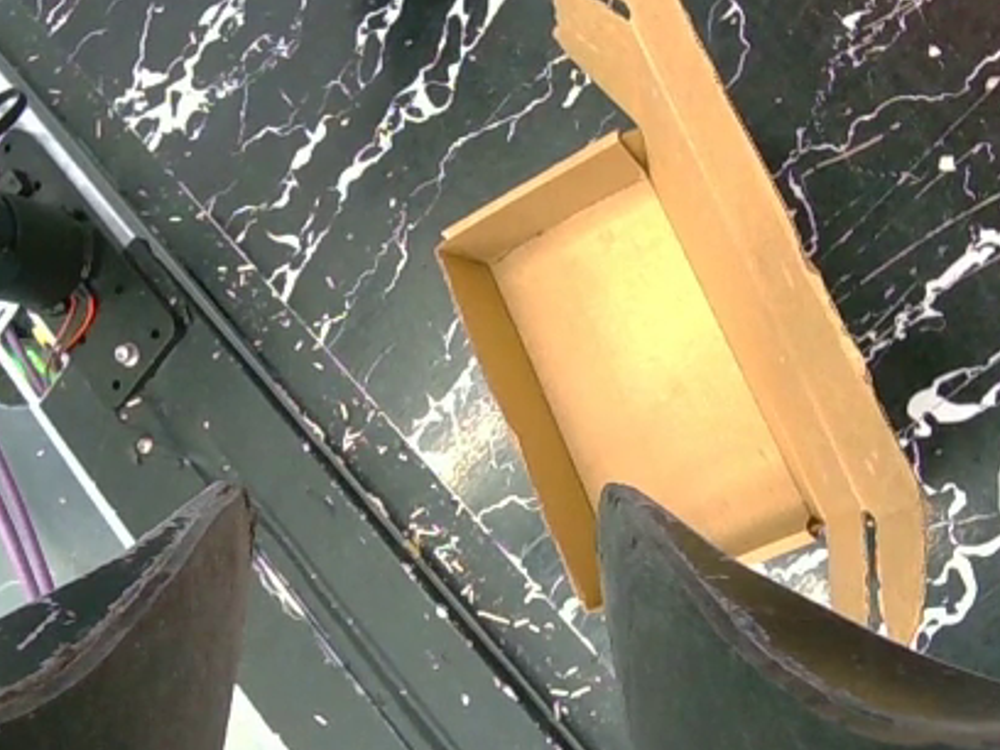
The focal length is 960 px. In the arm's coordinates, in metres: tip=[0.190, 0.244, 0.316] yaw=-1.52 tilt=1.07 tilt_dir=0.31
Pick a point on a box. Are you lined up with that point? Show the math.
Box: pixel (665, 351)
Going straight down, the gripper lands at: (733, 518)
Offset right in the image ≈ -0.025 m
Offset up in the image ≈ 0.075 m
Image right, in the arm's axes = (cos(yaw), sin(yaw)) = (cos(-1.52), sin(-1.52)) = (0.051, -0.999)
Image up, in the arm's axes = (-sin(yaw), cos(yaw)) = (0.999, 0.051)
Move = offset right * image right + offset up * image up = -0.025 * (0.051, -0.999) + 0.075 * (0.999, 0.051) = (0.074, 0.029) m
Goal = tip + move = (0.190, 0.244) + (0.074, 0.029) = (0.264, 0.273) m
Length of the move = sqrt(0.074^2 + 0.029^2) = 0.079 m
Lined up (within 0.02 m)? 0.079 >= 0.02, so no
